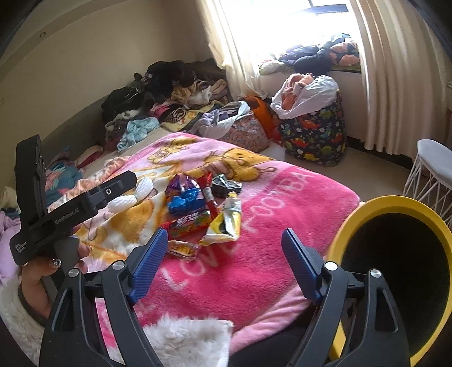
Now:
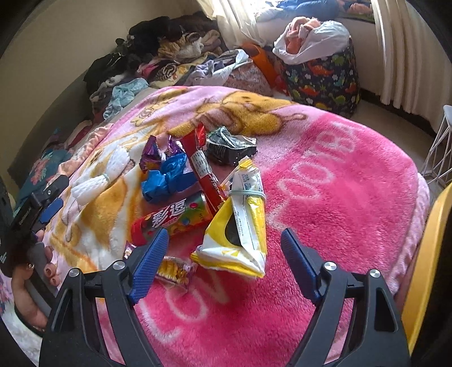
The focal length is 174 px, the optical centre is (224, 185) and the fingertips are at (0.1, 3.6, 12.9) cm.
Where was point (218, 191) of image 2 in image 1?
[217, 210]
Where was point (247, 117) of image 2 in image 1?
[238, 169]
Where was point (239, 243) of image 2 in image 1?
[225, 232]
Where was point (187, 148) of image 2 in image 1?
[200, 185]
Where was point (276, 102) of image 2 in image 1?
[259, 158]
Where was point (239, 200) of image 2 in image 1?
[227, 212]
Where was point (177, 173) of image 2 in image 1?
[193, 199]
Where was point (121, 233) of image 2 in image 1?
[150, 232]
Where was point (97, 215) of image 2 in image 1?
[128, 221]
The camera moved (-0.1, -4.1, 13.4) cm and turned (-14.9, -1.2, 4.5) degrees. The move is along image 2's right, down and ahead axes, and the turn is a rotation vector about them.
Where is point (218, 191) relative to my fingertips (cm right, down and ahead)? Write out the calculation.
Same point in image 1: (217, 210)
Lens distortion: small
Corrected for the turn = (217, 210) rotated by (14.9, 1.2, -4.5) degrees = (221, 165)
Parallax in y = 165 - 191 = -26 px
Pixels from centre = 165 - 185 = -20 px
Depth = (focal length · move down - pixels from centre · move ahead) / parallax = (174 · (-4.1) - (-20) · 13.4) / (-26) = (-713.4 - (-268)) / (-26) = -445.4 / (-26) = 17.1 cm
Right of the camera = (x - centre x) · depth / focal length = (218 - 224) · 17.1 / 174 = -0.6 cm
Down from the camera = (y - centre y) · depth / focal length = (191 - 185) · 17.1 / 174 = 0.6 cm
From the fingertips = (right, down, depth) - fingertips = (-0.6, 0.6, 17.1) - (0.1, 3.6, 12.9) = (-0.7, -3.0, 4.2) cm
Between the fingers? no
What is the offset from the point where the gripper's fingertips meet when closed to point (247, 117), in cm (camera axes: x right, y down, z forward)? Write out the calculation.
Same point in image 1: (238, 169)
Lens distortion: small
Corrected for the turn = (238, 169) rotated by (14.9, 1.2, -4.5) degrees = (239, 120)
Parallax in x = 239 - 247 = -8 px, too small to triangulate
Depth ≈ 23.8 cm
Right of the camera ≈ 3.3 cm
Down from the camera ≈ -9.9 cm
From the fingertips = (right, down, depth) - fingertips = (3.3, -9.9, 23.8) - (0.1, 3.6, 12.9) = (3.2, -13.5, 10.9) cm
Between the fingers? no
